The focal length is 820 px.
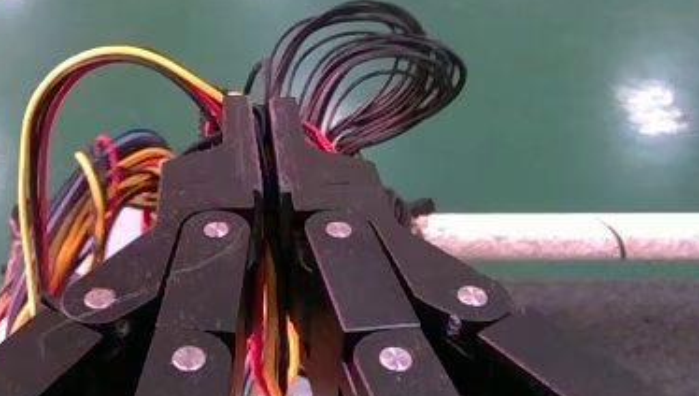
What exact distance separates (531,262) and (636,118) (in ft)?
0.434

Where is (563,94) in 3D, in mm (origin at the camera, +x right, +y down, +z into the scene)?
(141, -71, 576)

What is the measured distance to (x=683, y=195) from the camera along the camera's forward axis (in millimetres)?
534

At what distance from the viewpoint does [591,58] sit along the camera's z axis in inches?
23.50

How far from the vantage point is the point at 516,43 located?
1.970ft

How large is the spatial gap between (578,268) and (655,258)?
43mm

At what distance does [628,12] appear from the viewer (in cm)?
62.9

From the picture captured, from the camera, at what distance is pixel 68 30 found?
587mm

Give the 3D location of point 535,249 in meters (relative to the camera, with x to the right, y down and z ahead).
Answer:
(0.105, 0.028, 0.504)

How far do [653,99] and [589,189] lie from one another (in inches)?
3.76

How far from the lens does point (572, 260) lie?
515mm

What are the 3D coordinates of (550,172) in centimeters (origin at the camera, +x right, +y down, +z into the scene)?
(12.1, -1.7, 53.4)

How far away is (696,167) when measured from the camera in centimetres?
54.7

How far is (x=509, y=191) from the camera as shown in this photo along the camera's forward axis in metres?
0.523

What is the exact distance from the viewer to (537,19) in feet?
2.028
